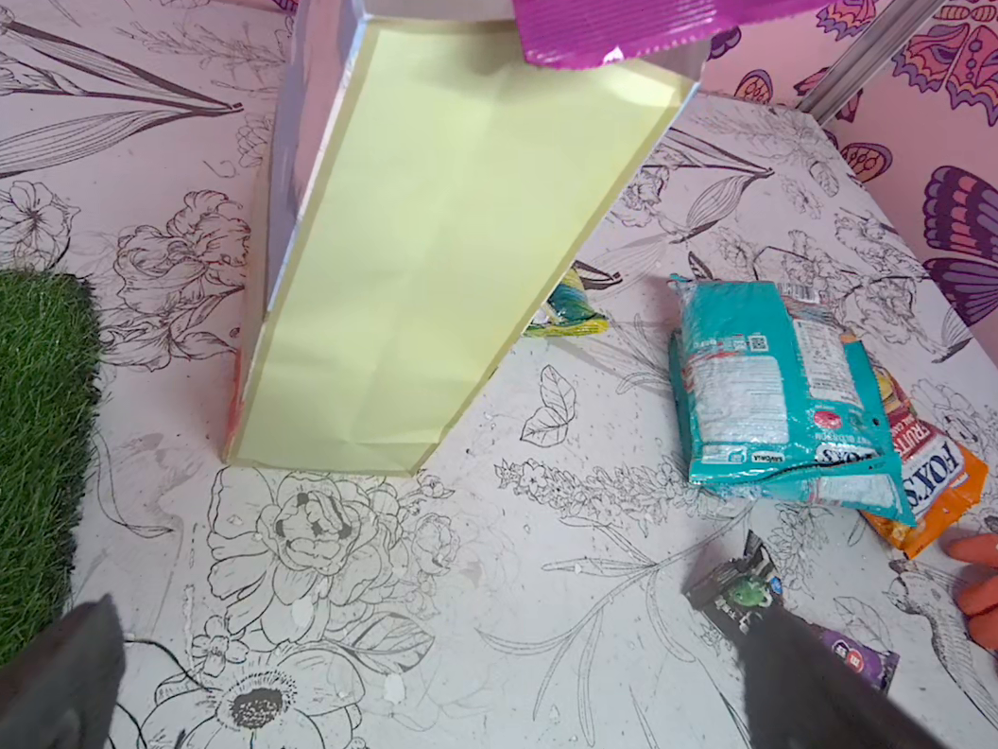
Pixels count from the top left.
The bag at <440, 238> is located 5.4 in from the end effector's fingertips.
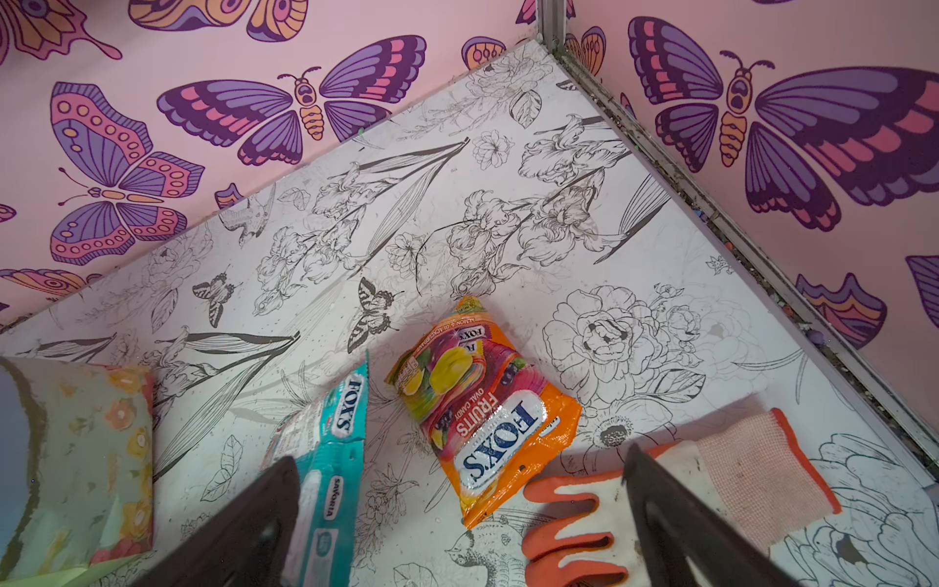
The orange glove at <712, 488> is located 9.9 in from the end effector's fingertips.
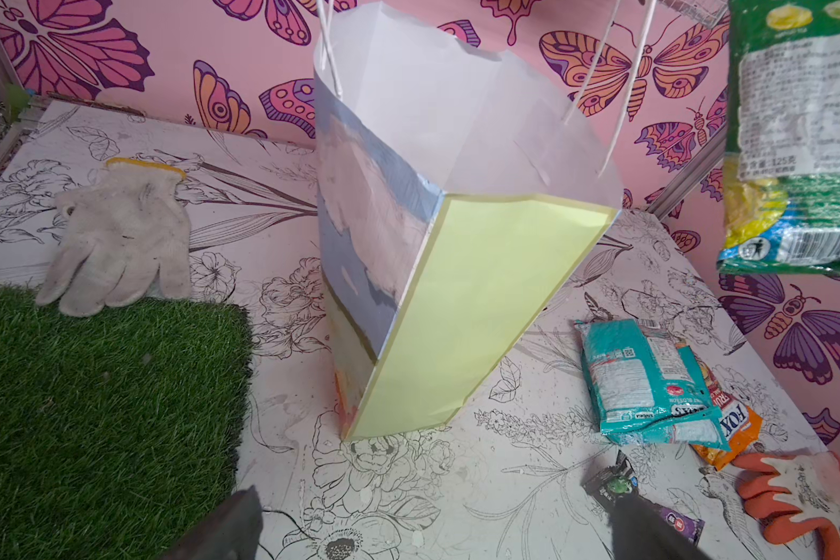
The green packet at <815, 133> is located 8.7 in from the end effector's fingertips.
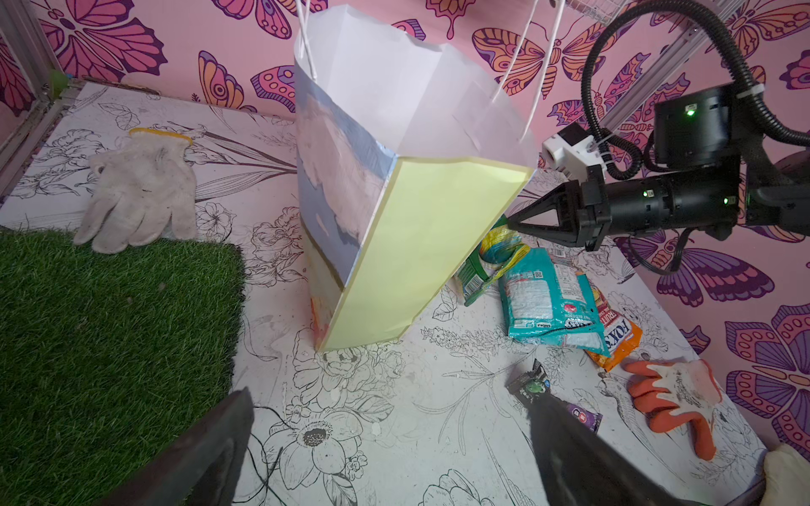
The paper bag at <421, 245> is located 5.8 in from the end effector's fingertips.
